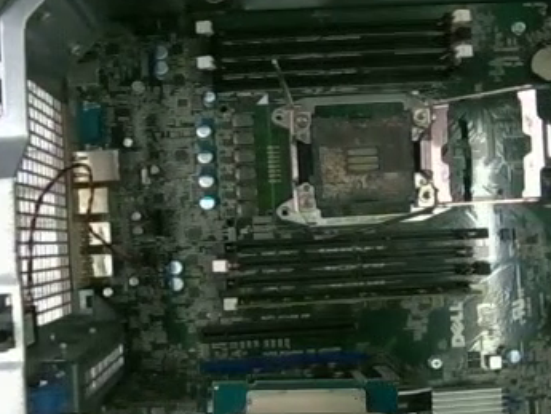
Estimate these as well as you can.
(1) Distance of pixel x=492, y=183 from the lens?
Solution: approx. 37.8 cm
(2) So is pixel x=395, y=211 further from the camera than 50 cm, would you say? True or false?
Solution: false
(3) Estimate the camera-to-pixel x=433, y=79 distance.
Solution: approx. 37.8 cm
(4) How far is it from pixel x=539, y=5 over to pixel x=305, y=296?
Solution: approx. 22.6 cm
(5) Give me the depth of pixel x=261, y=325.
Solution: approx. 36.2 cm
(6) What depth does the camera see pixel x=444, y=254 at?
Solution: approx. 37.2 cm
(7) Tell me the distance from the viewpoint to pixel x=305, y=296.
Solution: approx. 36.9 cm
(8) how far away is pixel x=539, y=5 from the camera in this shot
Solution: approx. 38.4 cm
